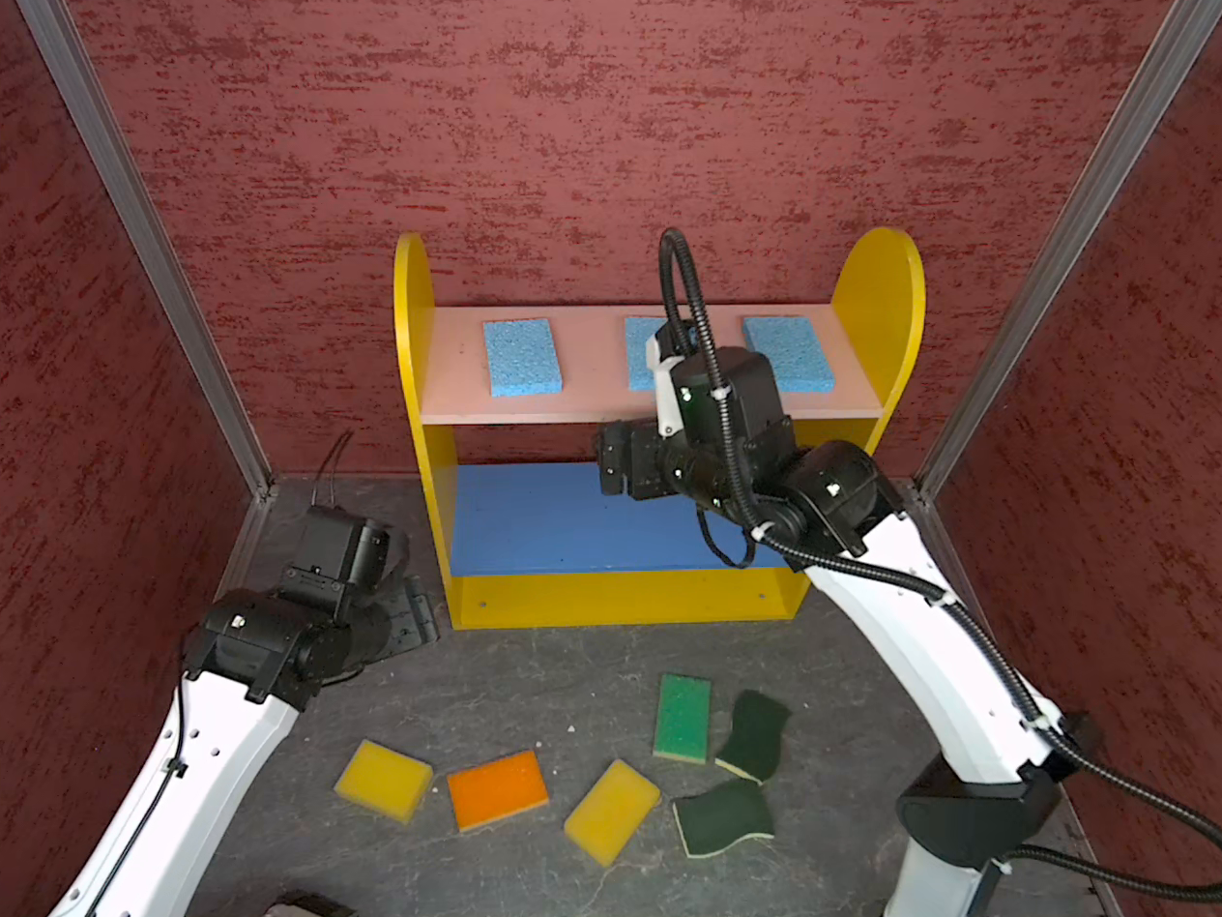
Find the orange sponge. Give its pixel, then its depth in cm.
(483, 794), 87.5 cm
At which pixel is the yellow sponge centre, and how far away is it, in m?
(606, 823), 0.855 m
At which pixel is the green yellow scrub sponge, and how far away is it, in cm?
(683, 717), 93.7 cm
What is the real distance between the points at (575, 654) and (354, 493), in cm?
49.9
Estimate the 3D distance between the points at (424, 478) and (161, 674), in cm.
52.4
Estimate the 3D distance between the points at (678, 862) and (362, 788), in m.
0.397
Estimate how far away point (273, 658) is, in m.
0.449
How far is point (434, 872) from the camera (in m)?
0.834
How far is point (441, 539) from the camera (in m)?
0.879
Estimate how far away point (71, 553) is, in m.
0.802
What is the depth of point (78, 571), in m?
0.812
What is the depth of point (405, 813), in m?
0.855
